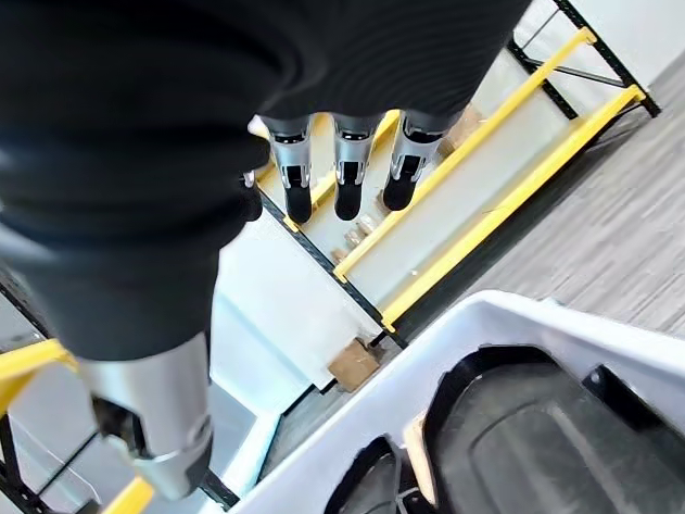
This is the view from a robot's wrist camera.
**farther from camera: pixel (112, 371) or pixel (457, 312)?**
pixel (457, 312)

**farther from camera: pixel (372, 58) or pixel (631, 268)?**
pixel (631, 268)

**farther from camera: pixel (117, 416) or pixel (590, 201)?**
pixel (590, 201)

